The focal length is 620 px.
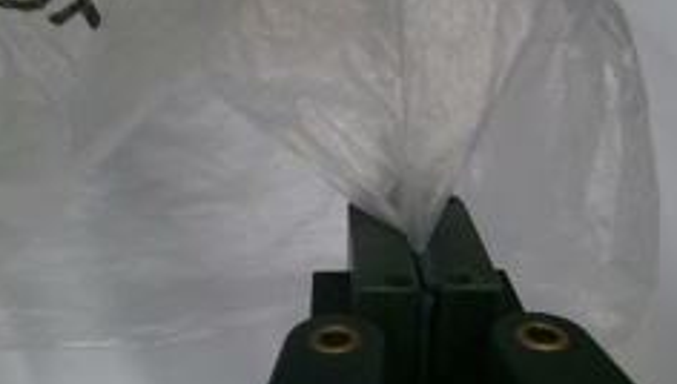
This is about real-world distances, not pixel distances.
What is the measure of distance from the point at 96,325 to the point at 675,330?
203 millimetres

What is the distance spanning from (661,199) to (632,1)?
0.104 m

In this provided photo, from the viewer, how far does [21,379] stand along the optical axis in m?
0.222

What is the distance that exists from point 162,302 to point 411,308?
0.165 metres

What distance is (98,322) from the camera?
225 millimetres

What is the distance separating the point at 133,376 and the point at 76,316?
31 millimetres

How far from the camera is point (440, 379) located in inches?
3.19

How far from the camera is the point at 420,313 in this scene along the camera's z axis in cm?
8.2

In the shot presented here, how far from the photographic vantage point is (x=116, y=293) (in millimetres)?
228

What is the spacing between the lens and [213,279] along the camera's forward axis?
0.745 ft

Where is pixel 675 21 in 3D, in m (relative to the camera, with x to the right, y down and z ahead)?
(0.151, -0.077, 0.276)

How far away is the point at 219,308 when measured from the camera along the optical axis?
22.5cm

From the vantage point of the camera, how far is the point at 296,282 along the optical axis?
0.737 ft

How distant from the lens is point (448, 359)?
3.16 inches

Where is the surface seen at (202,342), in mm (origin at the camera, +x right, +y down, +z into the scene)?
(-48, 54, 222)

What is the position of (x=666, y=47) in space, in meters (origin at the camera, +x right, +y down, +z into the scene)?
(0.144, -0.063, 0.269)

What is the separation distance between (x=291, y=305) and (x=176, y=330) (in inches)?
1.66
